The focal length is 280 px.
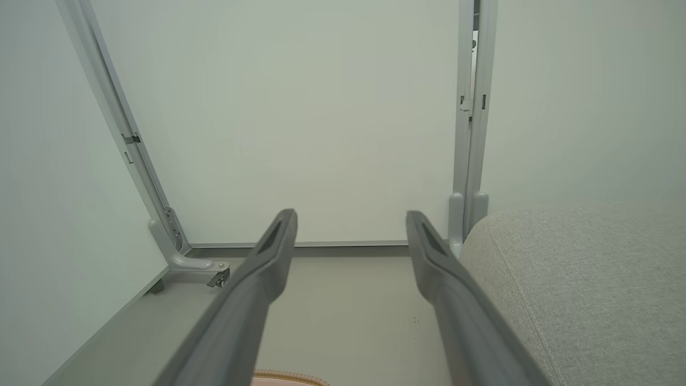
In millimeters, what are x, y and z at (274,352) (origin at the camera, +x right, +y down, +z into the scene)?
(-168, 389, 664)

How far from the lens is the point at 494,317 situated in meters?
0.065

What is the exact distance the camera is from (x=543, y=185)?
2.412 feet

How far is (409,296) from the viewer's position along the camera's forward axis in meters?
0.764

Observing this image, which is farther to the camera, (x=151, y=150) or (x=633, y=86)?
(x=151, y=150)

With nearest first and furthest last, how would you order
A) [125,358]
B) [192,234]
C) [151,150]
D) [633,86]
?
[633,86] → [125,358] → [151,150] → [192,234]

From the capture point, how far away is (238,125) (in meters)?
0.799

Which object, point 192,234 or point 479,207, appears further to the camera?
point 192,234

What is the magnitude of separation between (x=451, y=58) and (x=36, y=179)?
969 mm

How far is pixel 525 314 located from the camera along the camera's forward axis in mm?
302

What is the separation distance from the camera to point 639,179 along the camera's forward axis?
685mm

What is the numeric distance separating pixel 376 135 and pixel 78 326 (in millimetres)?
878

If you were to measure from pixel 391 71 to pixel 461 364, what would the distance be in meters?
0.714

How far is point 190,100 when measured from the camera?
787mm

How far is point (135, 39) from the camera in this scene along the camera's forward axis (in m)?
0.732

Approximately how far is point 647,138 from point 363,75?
0.715 metres

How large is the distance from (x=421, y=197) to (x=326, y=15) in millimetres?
536

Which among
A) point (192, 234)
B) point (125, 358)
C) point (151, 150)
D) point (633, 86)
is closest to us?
point (633, 86)

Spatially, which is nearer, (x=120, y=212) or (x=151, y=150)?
(x=120, y=212)

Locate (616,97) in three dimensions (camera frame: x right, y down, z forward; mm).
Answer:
(641, -225, 623)

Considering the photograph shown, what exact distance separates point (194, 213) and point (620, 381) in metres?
1.067

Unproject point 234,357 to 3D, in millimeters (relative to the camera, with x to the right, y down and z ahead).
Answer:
(-25, 37, 61)

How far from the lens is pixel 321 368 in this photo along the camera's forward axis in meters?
0.609
